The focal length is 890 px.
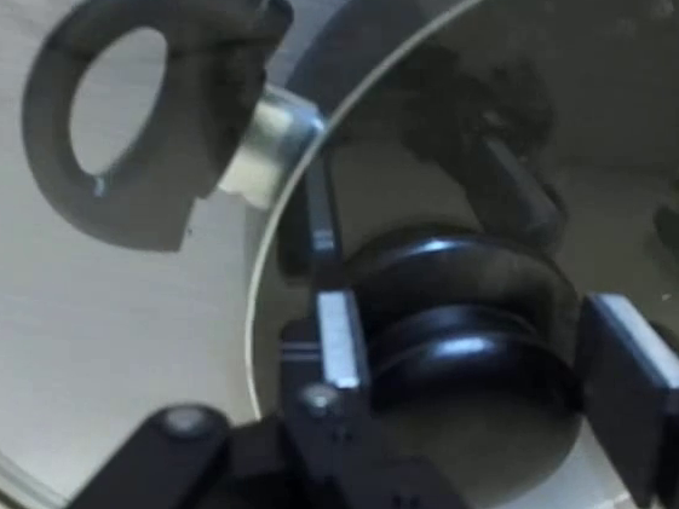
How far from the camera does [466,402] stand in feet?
0.53

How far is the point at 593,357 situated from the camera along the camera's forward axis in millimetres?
163

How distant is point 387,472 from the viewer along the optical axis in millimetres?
103

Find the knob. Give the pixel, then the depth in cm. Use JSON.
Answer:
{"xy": [472, 381], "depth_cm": 15.9}

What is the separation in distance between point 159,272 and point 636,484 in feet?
0.87

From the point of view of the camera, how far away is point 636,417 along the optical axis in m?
0.14

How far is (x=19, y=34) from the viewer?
0.32m

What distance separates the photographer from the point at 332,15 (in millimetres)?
331

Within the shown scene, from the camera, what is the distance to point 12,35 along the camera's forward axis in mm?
322

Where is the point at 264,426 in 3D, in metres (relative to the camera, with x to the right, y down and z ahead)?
(-0.011, 0.025, 0.128)

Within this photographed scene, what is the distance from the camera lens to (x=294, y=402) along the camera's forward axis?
0.13 m

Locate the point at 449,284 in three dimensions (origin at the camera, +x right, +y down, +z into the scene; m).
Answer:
(0.021, 0.006, 0.171)

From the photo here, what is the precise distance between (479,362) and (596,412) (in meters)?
0.02
